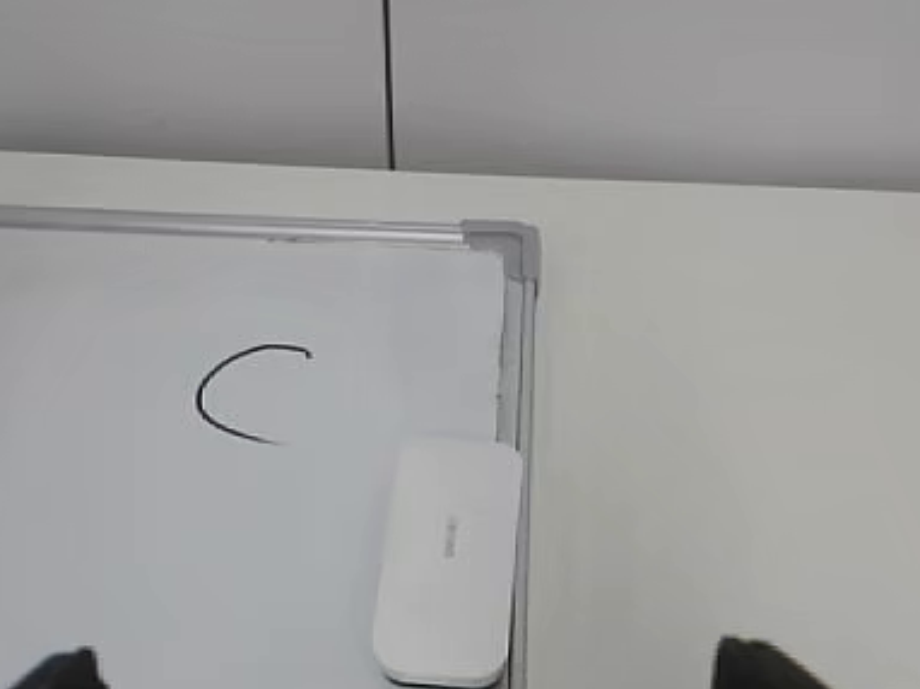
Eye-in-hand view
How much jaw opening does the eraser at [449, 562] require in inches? Approximately 2.5 in.
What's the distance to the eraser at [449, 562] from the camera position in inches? Approximately 21.7 in.
